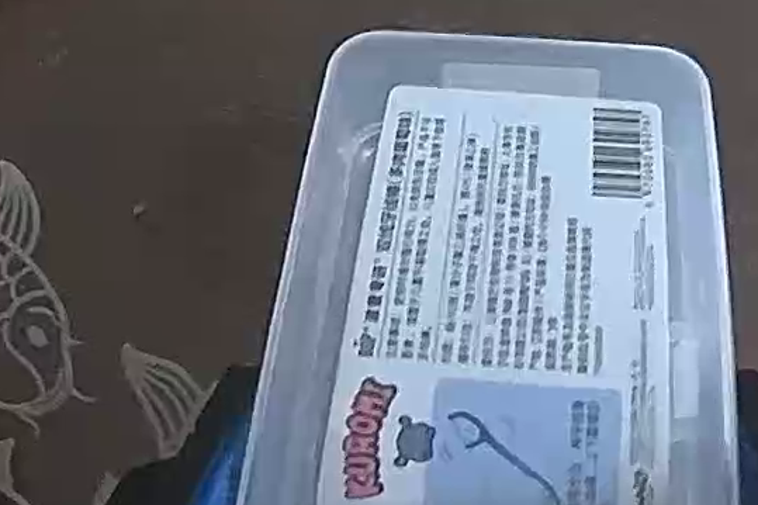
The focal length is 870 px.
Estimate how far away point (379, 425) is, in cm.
9.5
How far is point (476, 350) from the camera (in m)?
0.100
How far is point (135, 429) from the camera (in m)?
0.129
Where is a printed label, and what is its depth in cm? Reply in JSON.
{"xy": [499, 341], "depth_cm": 10.0}
